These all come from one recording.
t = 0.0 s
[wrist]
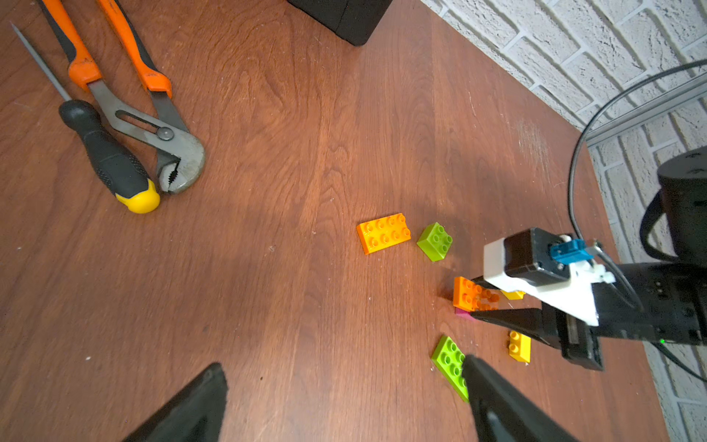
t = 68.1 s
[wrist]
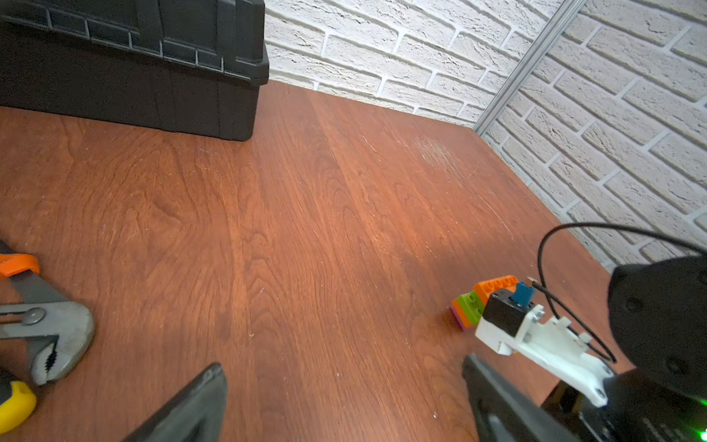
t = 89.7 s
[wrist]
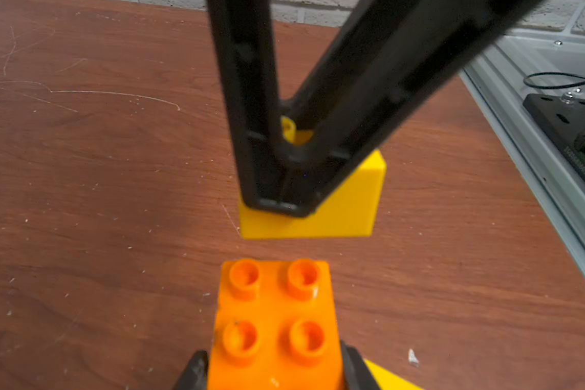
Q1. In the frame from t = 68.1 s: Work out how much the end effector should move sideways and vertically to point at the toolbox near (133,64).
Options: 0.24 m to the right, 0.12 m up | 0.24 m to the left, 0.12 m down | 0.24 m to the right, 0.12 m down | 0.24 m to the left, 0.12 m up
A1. 0.24 m to the left, 0.12 m up

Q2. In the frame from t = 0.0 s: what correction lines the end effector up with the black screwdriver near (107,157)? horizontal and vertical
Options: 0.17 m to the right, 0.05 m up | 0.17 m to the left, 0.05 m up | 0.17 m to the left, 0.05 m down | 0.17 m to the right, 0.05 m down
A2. 0.17 m to the left, 0.05 m up

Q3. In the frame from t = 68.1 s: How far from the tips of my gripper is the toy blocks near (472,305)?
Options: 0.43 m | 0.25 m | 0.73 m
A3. 0.25 m

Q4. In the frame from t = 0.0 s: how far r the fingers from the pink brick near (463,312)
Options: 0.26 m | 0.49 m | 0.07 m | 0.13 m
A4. 0.26 m

